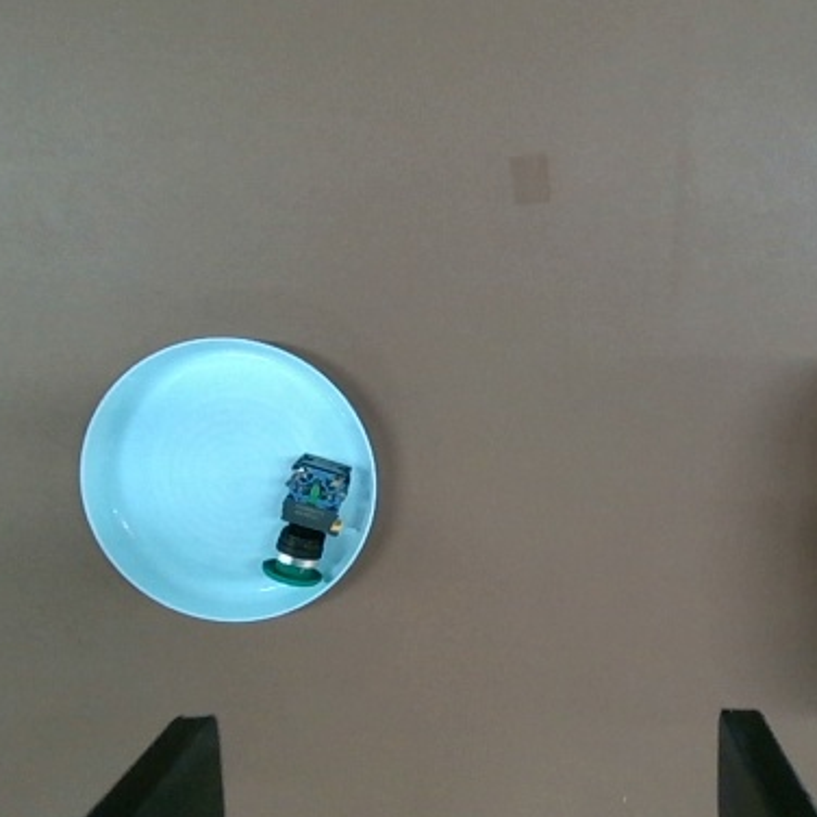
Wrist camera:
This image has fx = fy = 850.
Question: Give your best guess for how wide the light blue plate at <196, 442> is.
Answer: 18.5 centimetres

